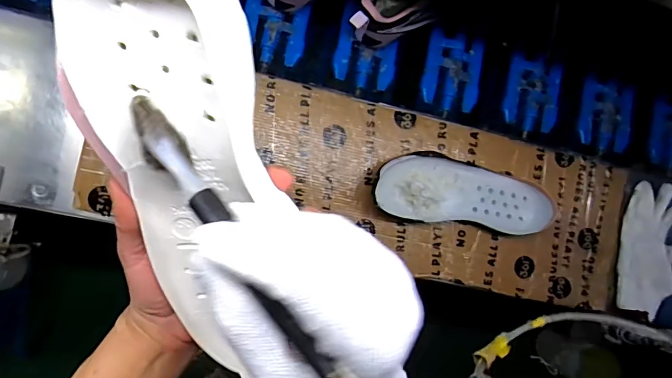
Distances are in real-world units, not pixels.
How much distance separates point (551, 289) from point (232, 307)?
599mm

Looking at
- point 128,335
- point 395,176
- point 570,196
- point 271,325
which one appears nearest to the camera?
point 271,325

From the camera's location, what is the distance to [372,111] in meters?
0.599

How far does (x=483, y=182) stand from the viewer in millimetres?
606

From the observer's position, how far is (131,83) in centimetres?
20.6

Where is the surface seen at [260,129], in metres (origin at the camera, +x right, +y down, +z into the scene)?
(-0.102, -0.081, 0.582)

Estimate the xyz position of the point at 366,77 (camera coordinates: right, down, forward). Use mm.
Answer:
(44, -161, 619)

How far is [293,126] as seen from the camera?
58.4 centimetres

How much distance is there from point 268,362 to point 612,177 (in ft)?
2.130

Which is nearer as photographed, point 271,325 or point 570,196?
point 271,325

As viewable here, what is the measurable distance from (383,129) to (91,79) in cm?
45.2

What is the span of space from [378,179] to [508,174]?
0.676ft

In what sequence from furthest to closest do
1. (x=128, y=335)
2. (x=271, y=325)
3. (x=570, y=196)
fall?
1. (x=570, y=196)
2. (x=128, y=335)
3. (x=271, y=325)

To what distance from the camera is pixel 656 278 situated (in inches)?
25.13

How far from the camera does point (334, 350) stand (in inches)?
6.67

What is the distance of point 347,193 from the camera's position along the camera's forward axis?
0.600 meters

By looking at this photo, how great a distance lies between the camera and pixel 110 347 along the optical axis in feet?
0.918

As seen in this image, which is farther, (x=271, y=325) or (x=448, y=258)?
(x=448, y=258)

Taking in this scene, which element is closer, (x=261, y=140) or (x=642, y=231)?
(x=261, y=140)

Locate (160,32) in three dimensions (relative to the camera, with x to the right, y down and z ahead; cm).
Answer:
(-8.0, -7.1, 19.5)

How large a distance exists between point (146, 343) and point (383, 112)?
428 mm

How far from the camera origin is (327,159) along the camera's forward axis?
0.589m

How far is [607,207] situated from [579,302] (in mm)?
151
